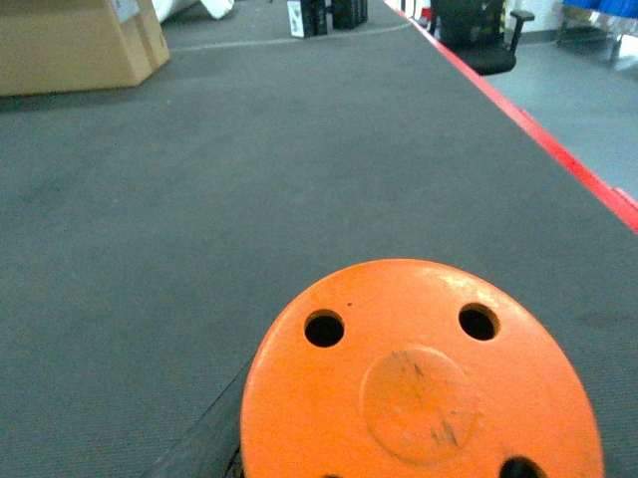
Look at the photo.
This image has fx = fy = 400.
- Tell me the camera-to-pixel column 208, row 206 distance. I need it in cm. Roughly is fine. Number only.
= 53
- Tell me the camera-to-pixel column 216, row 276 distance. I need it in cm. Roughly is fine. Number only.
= 42
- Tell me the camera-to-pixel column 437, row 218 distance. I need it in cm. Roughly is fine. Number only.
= 47
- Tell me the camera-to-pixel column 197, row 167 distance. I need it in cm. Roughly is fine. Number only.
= 62
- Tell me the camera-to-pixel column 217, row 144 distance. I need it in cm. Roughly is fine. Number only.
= 69
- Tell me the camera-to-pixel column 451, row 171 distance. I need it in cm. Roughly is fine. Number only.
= 56
